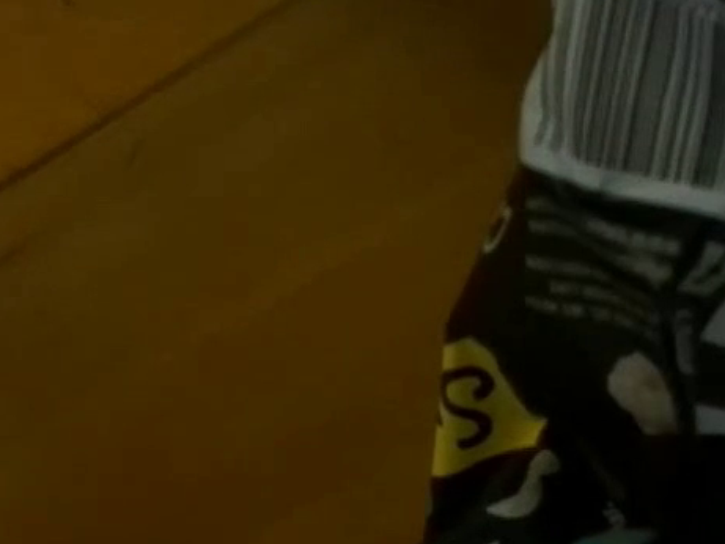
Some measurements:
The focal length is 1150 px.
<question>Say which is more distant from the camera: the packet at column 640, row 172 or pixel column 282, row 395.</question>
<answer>pixel column 282, row 395</answer>
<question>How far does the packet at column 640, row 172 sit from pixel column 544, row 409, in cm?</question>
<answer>3.5 centimetres</answer>
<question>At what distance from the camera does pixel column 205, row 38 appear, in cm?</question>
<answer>37.0 centimetres</answer>
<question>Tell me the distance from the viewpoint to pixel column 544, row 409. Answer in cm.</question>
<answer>15.9 centimetres</answer>
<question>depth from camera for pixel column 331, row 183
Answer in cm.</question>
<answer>38.4 centimetres</answer>
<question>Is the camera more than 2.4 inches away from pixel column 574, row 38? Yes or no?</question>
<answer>yes</answer>
